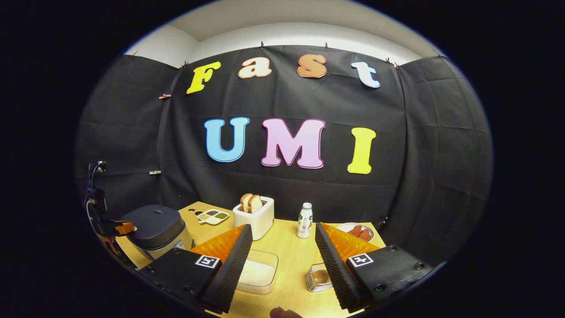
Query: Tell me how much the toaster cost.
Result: I can't tell the toaster's price from the photo.
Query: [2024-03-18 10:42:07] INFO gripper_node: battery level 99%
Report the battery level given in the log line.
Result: 99%
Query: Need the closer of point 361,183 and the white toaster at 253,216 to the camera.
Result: The white toaster at 253,216 is nearer.
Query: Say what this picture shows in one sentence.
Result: It shows a two-fingered gripper above a table of kitchen items, in front of a black curtain decorated with big colourful letters.
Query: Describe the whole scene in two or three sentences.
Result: A fisheye view shows a gripper with two dark-and-orange fingers reaching over a wooden table. On the table are a white toaster with bread in it, a white bottle, some containers and a dark rounded appliance. Behind it hangs a black cloth backdrop with large colourful letters spelling "Fast UMI".
